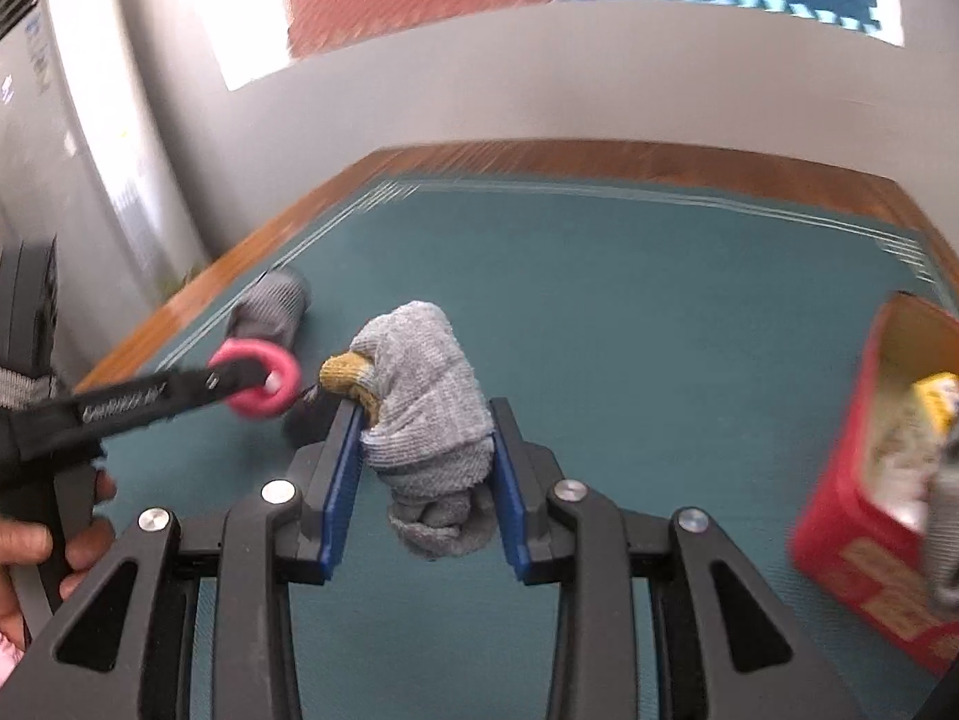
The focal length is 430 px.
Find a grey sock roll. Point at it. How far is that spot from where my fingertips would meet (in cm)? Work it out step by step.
Where the fingertips would meet: at (425, 420), depth ≈ 12.9 cm
Grey sock roll: at (426, 418), depth ≈ 9.4 cm
Ahead = object depth - fingertip depth = 9.4 - 12.9 = -3.5 cm
Right of the fingertips ≈ 0.0 cm
Down from the fingertips ≈ -1.0 cm
Total distance = sqrt(ahead^2 + right^2 + down^2) = sqrt((-3.5)^2 + 0.0^2 + (-1.0)^2) = 3.6 cm
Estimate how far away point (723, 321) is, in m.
0.234
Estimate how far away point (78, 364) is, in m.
1.035
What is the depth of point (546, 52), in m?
0.574
